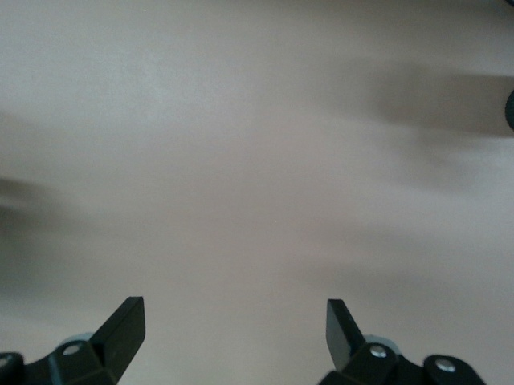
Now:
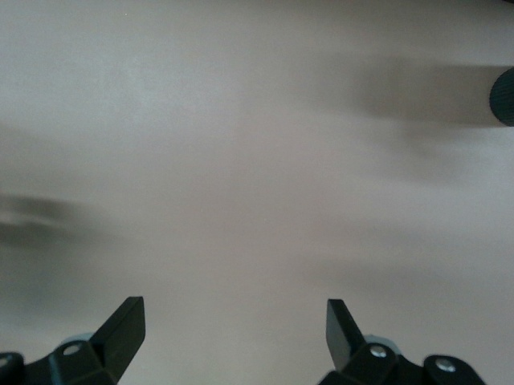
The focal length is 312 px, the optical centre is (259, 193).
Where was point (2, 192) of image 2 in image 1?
[13, 184]
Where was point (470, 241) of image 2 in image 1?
[479, 250]
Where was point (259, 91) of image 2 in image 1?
[275, 92]
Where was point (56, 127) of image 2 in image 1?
[69, 121]
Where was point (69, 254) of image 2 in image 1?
[77, 249]
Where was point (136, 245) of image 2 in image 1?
[145, 242]
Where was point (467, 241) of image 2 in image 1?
[476, 250]
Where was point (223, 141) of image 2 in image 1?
[237, 141]
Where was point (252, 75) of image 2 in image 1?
[269, 77]
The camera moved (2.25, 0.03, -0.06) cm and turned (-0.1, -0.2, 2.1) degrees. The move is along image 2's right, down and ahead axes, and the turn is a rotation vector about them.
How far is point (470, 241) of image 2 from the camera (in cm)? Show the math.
In image 1: (479, 250)
Lens distortion: small
Without the rotation = (479, 250) rotated by (0.1, 0.2, -2.1) degrees = (483, 241)
Disparity in x = 483 - 470 = 13 px
Pixels from centre = 483 - 259 = 224 px
Depth = (focal length * move right - pixels from centre * move ahead) / disparity = (312 * 2.25 - 224 * (-0.06)) / 13 = (702 - (-13.44)) / 13 = 715.44 / 13 = 55.0 cm
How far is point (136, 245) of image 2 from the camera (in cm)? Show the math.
In image 1: (145, 242)
Lens distortion: small
Without the rotation = (145, 242) rotated by (0.1, 0.2, -2.1) degrees = (148, 245)
Disparity in x = 148 - 136 = 12 px
Pixels from centre = 148 - 259 = -111 px
Depth = (focal length * move right - pixels from centre * move ahead) / disparity = (312 * 2.25 - (-111) * (-0.06)) / 12 = (702 - 6.66) / 12 = 695.34 / 12 = 57.9 cm
